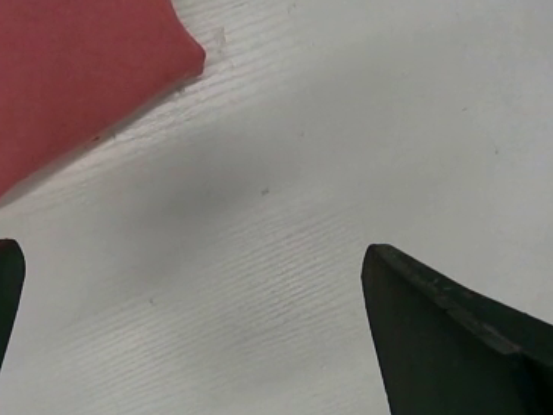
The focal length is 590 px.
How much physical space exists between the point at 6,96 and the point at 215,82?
0.308ft

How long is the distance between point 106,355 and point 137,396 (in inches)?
0.99

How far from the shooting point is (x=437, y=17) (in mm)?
281

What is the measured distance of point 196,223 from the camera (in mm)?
276

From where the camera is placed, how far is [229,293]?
0.930ft

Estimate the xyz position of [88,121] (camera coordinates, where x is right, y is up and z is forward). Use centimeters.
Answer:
(-7.4, 3.4, 22.5)

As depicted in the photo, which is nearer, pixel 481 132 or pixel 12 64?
pixel 12 64

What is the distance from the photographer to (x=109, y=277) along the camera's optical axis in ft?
0.897

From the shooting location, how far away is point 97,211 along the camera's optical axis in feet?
0.880

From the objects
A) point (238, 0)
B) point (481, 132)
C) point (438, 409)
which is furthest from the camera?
point (481, 132)

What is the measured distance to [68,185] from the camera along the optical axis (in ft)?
0.868

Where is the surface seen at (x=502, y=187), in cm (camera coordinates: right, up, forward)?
(10.8, 1.0, 29.8)

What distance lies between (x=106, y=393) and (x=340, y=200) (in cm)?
14.5

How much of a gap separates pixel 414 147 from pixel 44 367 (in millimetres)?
205

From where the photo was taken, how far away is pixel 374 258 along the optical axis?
5.69 inches

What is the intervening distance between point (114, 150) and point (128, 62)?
0.055m

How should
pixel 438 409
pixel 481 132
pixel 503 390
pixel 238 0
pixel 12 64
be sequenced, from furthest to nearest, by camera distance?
pixel 481 132
pixel 238 0
pixel 12 64
pixel 438 409
pixel 503 390

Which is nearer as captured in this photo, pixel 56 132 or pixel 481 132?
pixel 56 132

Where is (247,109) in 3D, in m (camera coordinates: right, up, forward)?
(-0.014, 0.045, 0.273)

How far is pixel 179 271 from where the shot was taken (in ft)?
0.913

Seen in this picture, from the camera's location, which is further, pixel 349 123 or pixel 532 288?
pixel 532 288

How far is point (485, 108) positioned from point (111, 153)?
17.8 cm

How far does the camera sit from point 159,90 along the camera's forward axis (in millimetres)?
235
